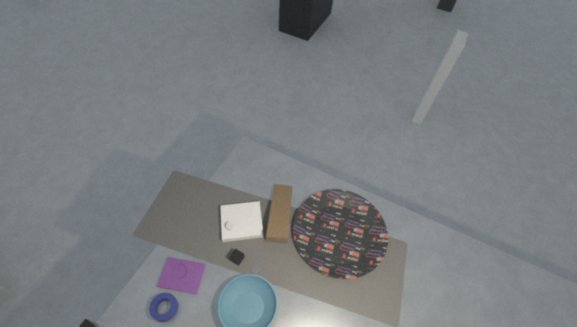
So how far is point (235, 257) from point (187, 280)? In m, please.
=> 0.119 m.
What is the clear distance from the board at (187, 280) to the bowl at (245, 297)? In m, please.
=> 0.065 m.
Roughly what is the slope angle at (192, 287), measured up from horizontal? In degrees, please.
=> 0 degrees.
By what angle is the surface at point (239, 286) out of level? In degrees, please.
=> 42 degrees.
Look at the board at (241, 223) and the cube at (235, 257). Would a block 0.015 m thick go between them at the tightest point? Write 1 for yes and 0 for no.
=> 1
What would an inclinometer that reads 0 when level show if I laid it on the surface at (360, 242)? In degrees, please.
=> 0 degrees.
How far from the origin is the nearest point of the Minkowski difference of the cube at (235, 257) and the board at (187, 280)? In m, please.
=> 0.056 m.
